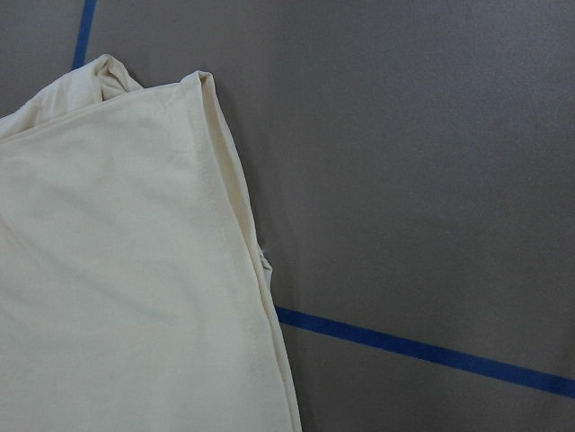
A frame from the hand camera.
need distance the surface at column 467, row 405 to the surface at column 225, row 328
(Unit: mm)
152 mm
I want to know how far the surface at column 465, row 334 is from the surface at column 75, row 39. (Unit: mm)
345 mm
Can you tell how far the surface at column 126, row 64 is from the camera (mm)?
307 mm
What's the distance from my viewpoint to the surface at column 467, row 405 (mm)?
241 mm
More than 210 mm between the camera and the surface at column 225, row 328? Answer yes or no.
Yes
So which is further, the surface at column 517, row 392 or the surface at column 75, row 39?
The surface at column 75, row 39
the surface at column 101, row 97 further from lens than the surface at column 465, row 334
Answer yes or no.
Yes
Quick check: how far is the surface at column 517, row 392 from the surface at column 126, row 64 (mm)?
336 mm
